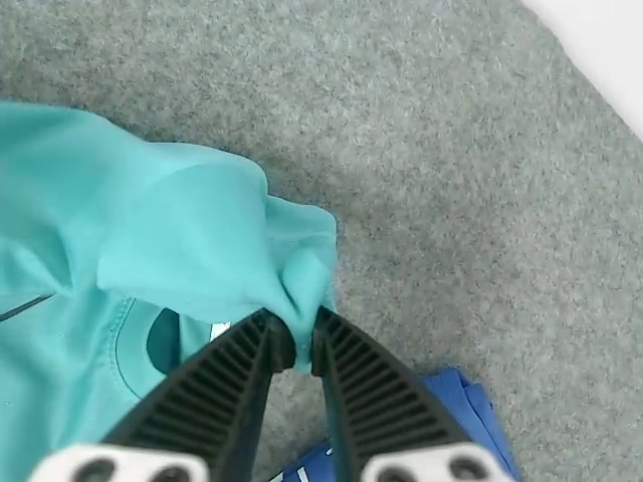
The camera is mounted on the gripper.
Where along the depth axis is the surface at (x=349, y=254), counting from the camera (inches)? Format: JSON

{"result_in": 11.0}

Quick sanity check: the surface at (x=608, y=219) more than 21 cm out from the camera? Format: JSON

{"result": true}

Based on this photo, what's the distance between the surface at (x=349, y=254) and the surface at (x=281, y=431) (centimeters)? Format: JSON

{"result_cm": 11.3}

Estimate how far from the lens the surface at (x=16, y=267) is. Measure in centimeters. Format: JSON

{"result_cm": 19.1}

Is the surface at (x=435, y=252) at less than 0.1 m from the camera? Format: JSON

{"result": false}

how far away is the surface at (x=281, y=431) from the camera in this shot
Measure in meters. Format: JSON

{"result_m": 0.270}

